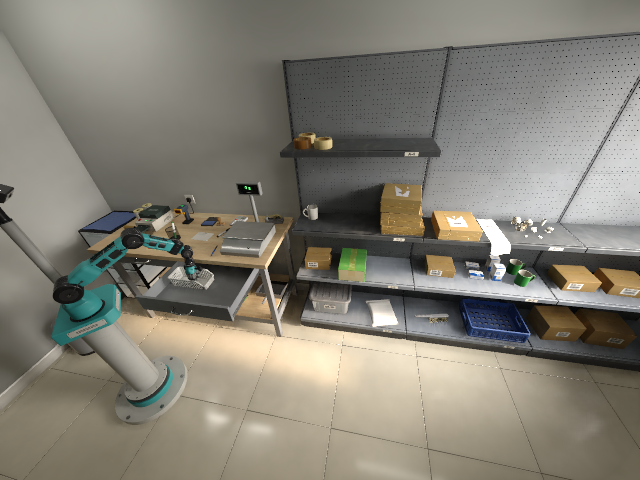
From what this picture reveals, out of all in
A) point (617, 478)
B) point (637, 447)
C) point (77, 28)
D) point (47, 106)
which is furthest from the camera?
point (47, 106)

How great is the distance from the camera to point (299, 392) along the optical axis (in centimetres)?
183.1

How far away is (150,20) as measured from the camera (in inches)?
60.70

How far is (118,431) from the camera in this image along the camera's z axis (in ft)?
5.571

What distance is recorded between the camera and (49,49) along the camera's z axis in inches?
69.40

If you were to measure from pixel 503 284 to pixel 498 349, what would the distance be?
586mm

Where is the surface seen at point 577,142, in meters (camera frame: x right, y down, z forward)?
(1.462, -0.554, 1.408)

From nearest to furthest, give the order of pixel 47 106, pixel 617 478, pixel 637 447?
pixel 617 478
pixel 637 447
pixel 47 106

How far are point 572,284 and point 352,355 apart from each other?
161.1 cm

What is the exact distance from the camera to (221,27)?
1491mm

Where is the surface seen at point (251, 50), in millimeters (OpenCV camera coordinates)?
(-422, -1167, 1527)

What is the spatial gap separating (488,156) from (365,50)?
3.196 ft

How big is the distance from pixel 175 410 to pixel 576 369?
2959mm

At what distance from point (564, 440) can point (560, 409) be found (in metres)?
0.195

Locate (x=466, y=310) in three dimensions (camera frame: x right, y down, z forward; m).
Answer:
(1.195, 0.575, 2.022)

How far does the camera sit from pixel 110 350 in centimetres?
150.3

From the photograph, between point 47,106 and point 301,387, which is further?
point 47,106

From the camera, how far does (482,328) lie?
188.0 centimetres

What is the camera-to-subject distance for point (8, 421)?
1.791 metres

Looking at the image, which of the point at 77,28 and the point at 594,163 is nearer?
the point at 594,163

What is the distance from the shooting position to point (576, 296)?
1.654 m

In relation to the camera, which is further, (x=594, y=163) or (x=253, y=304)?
(x=253, y=304)

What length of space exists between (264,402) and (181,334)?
1.070 meters
